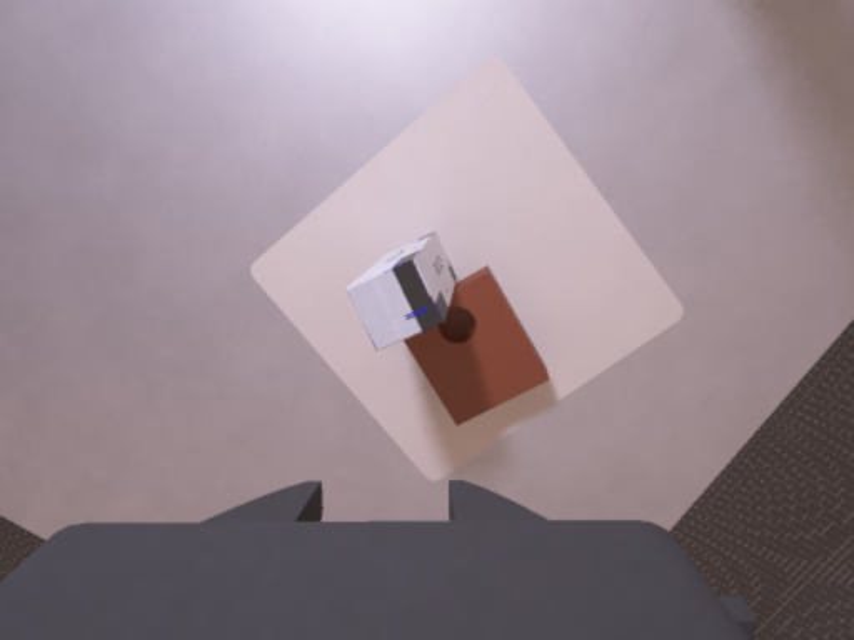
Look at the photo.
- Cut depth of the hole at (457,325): 22 mm
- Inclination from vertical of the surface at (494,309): 89°
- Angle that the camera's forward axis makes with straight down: 16°
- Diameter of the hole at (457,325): 30 mm
